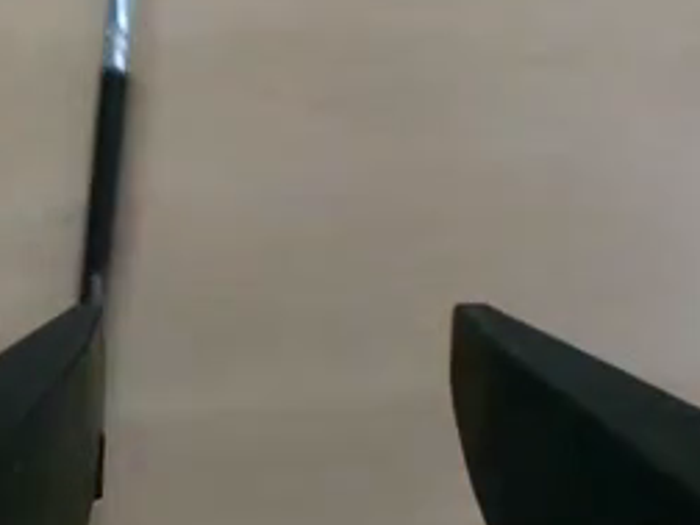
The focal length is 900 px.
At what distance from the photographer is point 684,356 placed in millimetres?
196

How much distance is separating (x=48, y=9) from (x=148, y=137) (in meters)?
0.038

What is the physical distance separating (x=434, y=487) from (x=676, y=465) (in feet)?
0.431

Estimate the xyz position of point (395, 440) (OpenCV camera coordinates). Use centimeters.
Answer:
(0.9, 3.7, 20.0)

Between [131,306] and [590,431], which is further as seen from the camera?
[131,306]

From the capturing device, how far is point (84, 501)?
0.308 ft

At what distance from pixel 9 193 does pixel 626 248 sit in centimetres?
13.4

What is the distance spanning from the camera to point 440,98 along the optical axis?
193 mm

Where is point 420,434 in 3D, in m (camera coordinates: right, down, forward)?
(0.014, 0.036, 0.199)

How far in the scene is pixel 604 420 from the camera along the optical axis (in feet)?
0.264

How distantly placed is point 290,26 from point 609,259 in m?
0.082

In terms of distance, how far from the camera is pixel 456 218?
0.195m

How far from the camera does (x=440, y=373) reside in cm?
19.9

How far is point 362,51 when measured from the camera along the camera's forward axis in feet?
0.631

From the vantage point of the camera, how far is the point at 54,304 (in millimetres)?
201

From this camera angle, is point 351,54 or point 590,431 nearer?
point 590,431

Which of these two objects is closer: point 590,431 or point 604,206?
point 590,431

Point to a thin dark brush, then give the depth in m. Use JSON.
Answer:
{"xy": [112, 62], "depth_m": 0.195}
